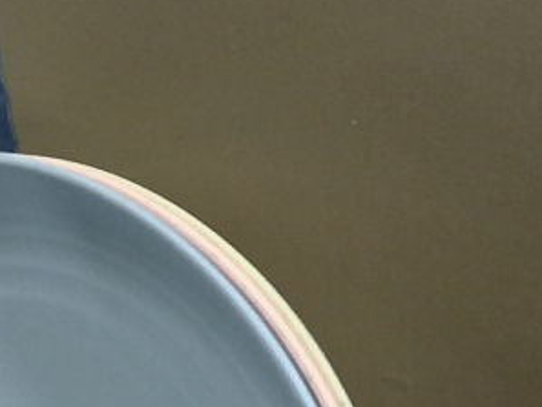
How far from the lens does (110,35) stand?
0.26m

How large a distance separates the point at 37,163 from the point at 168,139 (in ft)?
0.14

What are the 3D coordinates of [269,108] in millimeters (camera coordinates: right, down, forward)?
(-1, -27, 241)

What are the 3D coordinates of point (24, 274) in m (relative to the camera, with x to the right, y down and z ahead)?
(-0.071, 0.020, 0.241)

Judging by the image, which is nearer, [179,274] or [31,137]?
[179,274]

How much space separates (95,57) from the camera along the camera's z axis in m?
0.26

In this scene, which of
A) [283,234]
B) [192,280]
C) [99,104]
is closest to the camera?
[192,280]

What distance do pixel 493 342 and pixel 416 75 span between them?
0.07 m

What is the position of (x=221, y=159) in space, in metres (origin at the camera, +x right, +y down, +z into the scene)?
(-0.014, -0.013, 0.245)

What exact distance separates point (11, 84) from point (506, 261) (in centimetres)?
16.3

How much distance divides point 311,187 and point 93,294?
68 millimetres

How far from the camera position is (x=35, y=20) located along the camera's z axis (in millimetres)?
268

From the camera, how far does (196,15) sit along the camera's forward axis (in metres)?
0.25

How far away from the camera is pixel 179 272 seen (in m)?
0.22

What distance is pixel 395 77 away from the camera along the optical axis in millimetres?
229

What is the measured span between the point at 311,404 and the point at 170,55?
111mm

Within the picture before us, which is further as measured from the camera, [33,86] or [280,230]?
[33,86]

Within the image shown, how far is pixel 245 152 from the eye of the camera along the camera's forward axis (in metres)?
0.24

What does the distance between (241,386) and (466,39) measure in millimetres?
107

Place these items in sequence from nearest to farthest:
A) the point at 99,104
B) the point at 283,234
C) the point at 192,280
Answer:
1. the point at 192,280
2. the point at 283,234
3. the point at 99,104

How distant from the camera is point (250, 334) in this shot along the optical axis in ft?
0.69

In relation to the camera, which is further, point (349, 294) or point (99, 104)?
point (99, 104)

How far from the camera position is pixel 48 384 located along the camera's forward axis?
0.24 m
